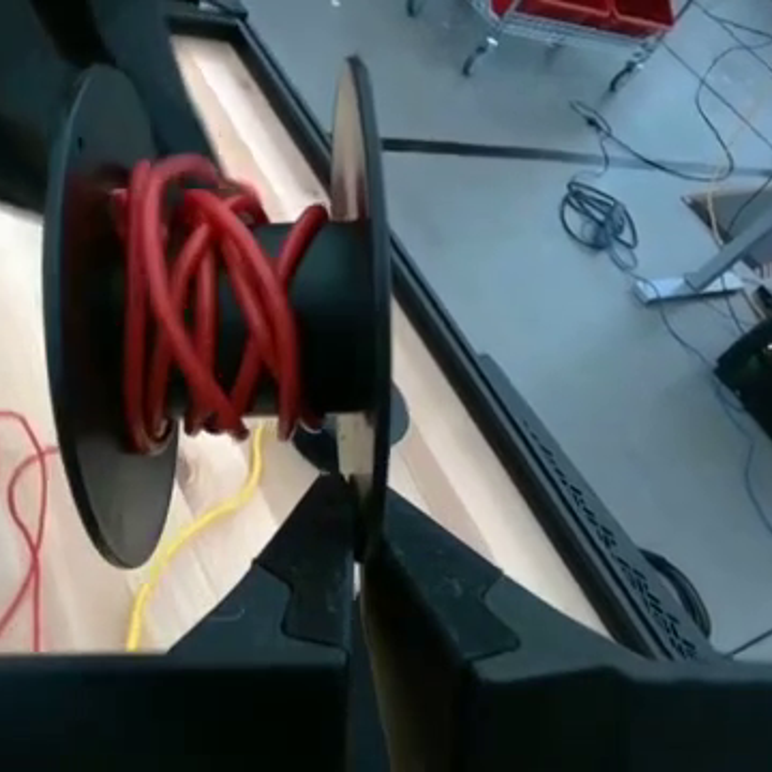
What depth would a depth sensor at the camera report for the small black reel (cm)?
9.7
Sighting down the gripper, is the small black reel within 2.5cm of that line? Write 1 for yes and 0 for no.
0
